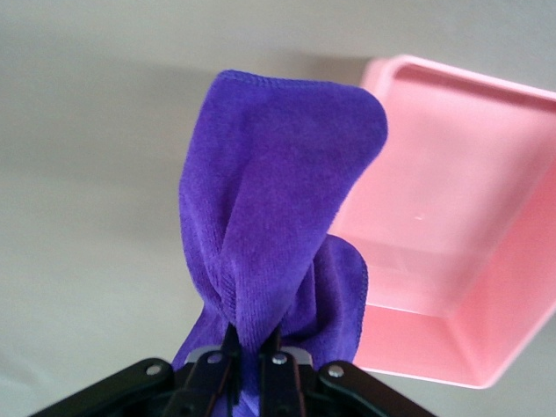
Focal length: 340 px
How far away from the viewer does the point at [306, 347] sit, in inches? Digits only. 5.4
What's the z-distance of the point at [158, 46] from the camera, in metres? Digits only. 0.318
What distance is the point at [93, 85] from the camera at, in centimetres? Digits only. 33.7
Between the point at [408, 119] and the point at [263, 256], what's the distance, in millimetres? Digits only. 271
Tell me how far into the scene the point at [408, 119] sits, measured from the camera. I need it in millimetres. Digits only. 341
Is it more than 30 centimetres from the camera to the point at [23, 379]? yes
